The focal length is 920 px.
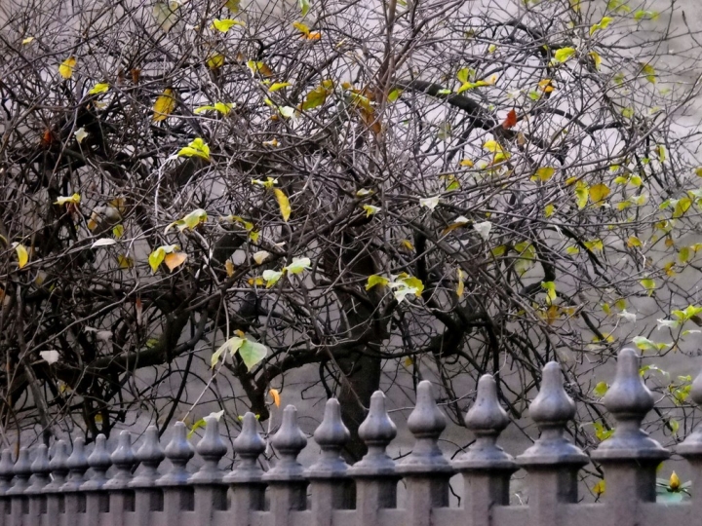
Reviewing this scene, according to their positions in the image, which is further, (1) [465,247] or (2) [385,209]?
(1) [465,247]

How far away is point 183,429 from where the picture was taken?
2852mm

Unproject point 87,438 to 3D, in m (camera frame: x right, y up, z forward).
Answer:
(-1.39, -0.93, 4.84)

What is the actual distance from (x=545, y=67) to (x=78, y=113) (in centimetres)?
238

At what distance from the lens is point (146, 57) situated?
15.5ft

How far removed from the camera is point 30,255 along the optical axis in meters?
4.48

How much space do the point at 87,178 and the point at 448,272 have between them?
2067 mm

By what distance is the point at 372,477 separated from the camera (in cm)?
221

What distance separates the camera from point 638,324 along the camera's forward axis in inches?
220

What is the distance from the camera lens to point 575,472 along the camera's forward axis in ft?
6.16

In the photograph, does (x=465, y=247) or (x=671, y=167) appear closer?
(x=465, y=247)

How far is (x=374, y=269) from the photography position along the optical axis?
14.2 ft

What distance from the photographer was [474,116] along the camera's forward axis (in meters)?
4.57

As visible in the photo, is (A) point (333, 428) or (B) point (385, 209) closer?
(A) point (333, 428)

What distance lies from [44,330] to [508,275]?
2368 mm

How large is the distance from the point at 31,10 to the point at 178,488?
3.07 metres

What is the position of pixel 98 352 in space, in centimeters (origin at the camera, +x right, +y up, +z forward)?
(-135, -48, 491)

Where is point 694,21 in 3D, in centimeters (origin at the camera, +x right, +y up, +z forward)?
(223, 156, 595)

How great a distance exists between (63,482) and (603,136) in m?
3.64

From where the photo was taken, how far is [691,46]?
5.93 meters

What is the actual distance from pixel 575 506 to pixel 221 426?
419 cm

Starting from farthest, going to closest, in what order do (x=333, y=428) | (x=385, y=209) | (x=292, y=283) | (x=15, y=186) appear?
(x=15, y=186) → (x=292, y=283) → (x=385, y=209) → (x=333, y=428)

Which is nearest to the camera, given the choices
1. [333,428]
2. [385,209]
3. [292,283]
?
[333,428]
